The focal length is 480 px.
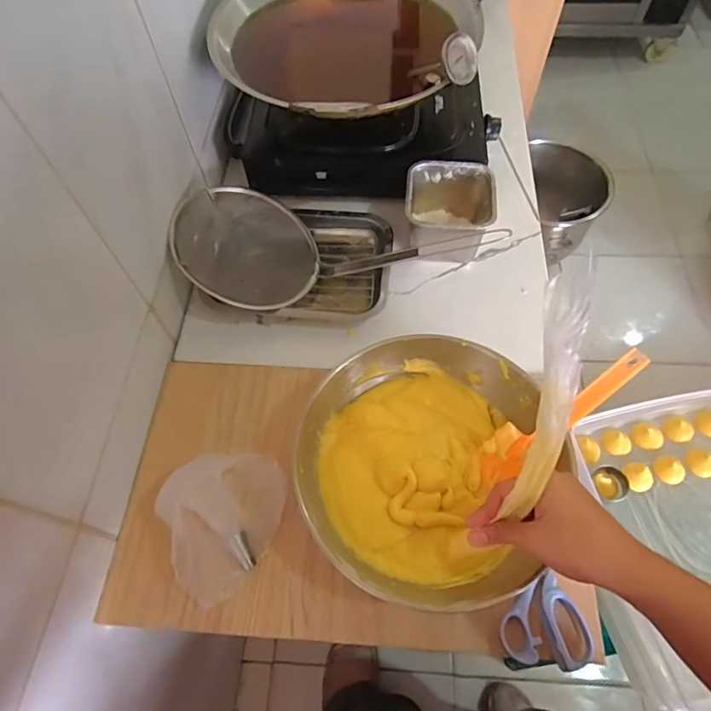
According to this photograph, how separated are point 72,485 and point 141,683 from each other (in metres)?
0.33

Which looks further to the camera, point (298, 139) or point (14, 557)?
point (298, 139)

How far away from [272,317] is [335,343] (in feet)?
0.30

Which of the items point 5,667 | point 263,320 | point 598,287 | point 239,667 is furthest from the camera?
point 598,287

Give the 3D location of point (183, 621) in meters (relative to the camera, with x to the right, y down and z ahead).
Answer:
(-0.173, 0.268, 0.485)

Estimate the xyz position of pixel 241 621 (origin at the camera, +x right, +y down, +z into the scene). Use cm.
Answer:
(-11.4, 26.6, 48.0)

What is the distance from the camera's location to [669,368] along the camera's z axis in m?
1.49

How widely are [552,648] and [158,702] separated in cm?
52.5

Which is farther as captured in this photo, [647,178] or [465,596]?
[647,178]

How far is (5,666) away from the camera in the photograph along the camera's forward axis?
0.36 m

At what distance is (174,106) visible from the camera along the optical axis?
597 mm

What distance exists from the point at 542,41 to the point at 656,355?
96.6 cm

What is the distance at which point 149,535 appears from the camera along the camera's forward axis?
1.715 ft

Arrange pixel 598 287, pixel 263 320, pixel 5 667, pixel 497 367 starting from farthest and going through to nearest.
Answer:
pixel 598 287, pixel 263 320, pixel 497 367, pixel 5 667

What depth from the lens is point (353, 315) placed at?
64.1 cm

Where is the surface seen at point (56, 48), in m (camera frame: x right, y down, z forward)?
(-0.241, -0.248, 0.388)

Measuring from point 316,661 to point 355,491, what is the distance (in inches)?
31.80

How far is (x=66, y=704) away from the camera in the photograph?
0.45 m

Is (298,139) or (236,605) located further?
(298,139)

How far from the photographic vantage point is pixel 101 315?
1.540ft

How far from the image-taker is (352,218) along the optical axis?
2.259ft

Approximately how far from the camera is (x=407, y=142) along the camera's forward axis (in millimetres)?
701

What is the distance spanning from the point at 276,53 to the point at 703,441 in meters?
1.20
